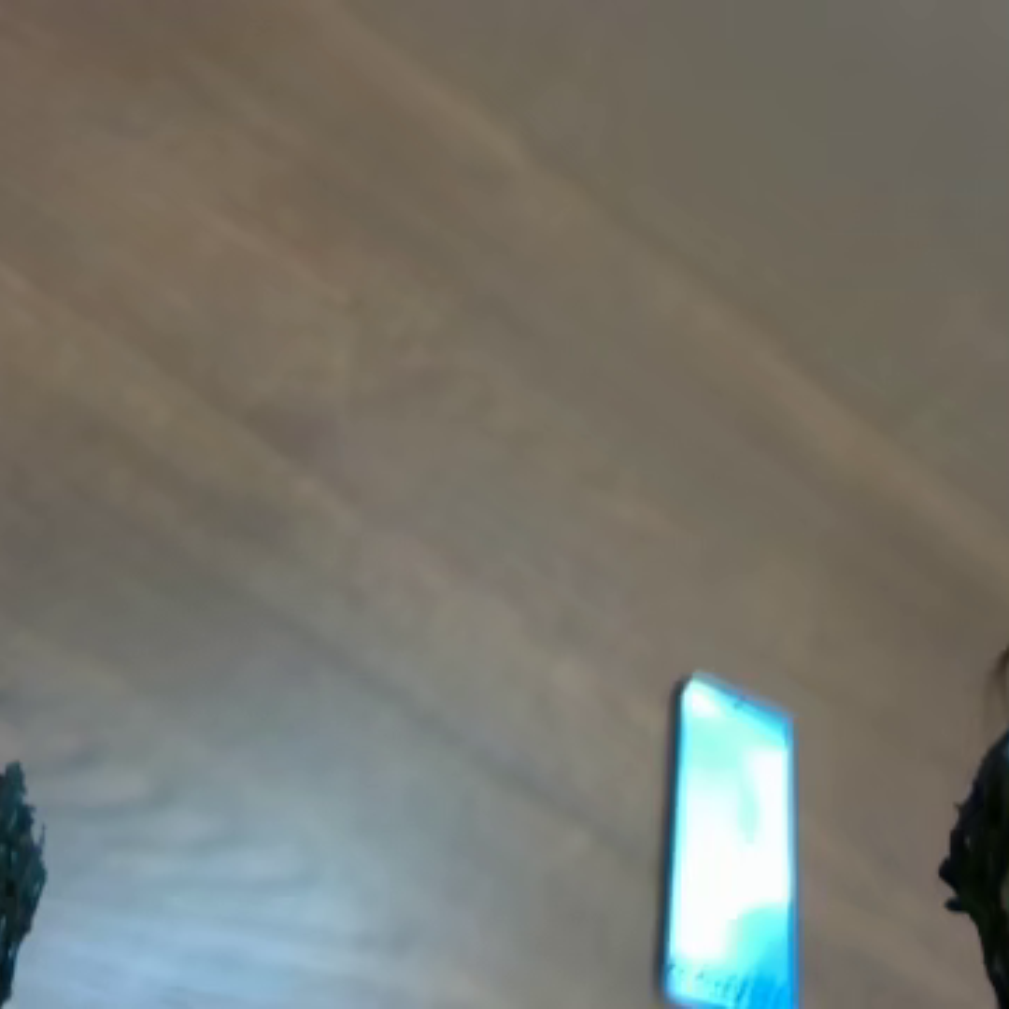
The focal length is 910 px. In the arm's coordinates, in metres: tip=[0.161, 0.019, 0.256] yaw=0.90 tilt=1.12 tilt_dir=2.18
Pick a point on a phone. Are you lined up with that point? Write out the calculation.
Phone: pixel (732, 822)
Where the gripper would land, going straight down: (34, 1005)
Error right in the picture ≈ 0.303 m
Error up in the picture ≈ 0.093 m
Picture right, in the arm's axes = (cos(yaw), sin(yaw)) = (cos(0.90), sin(0.90)) = (0.622, 0.783)
Picture up, in the arm's axes = (-sin(yaw), cos(yaw)) = (-0.783, 0.622)
Move = error right * picture right + error up * picture up = 0.303 * (0.622, 0.783) + 0.093 * (-0.783, 0.622) = (0.116, 0.295) m
Target = tip + move = (0.161, 0.019) + (0.116, 0.295) = (0.277, 0.314) m
Distance to move = sqrt(0.116^2 + 0.295^2) = 0.317 m
Lined up (within 0.02 m)? 0.317 >= 0.02, so no
